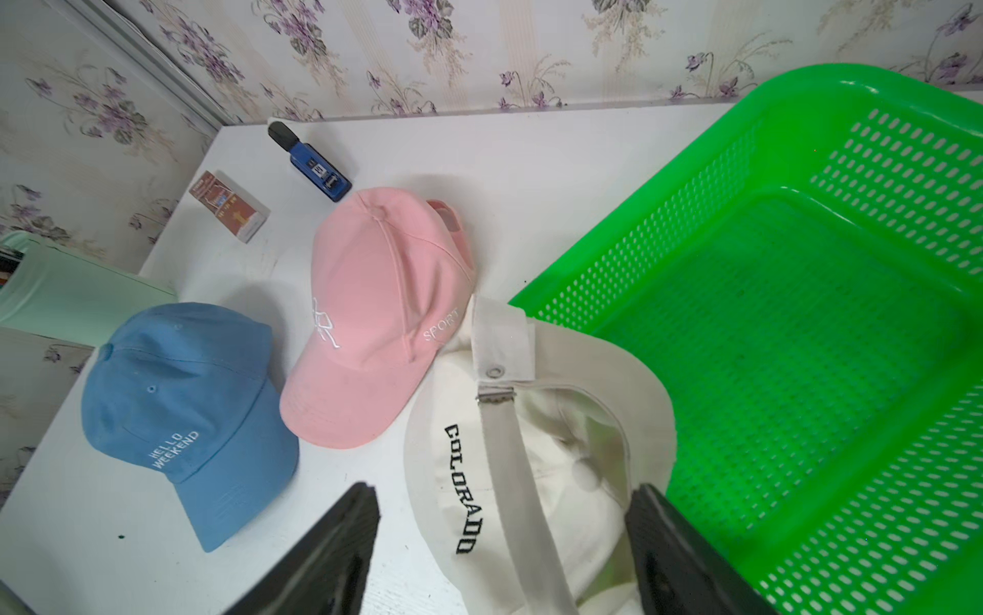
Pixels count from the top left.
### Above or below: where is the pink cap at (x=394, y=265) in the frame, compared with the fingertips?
Above.

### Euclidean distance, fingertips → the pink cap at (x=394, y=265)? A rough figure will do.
Approximately 26 cm.

